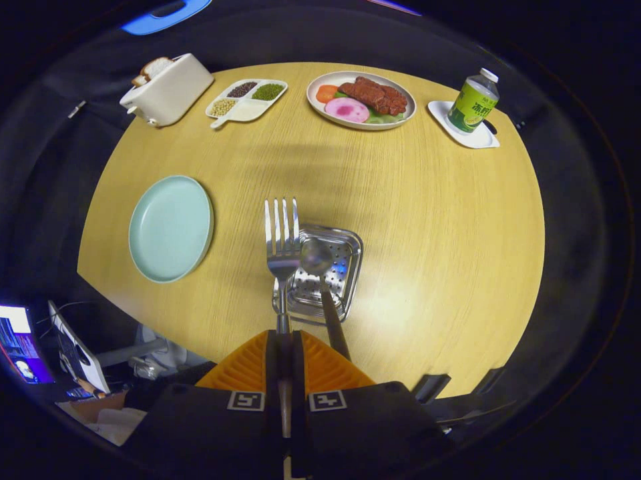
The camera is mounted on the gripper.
depth check: point x=420, y=243 vs point x=131, y=188, which is farther
=> point x=131, y=188
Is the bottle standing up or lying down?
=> Standing upright
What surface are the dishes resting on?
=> They are on a light wood-coloured table with curved edges.
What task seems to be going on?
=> The gripper is handling a fork, seemingly to move it to or from the metal tray.
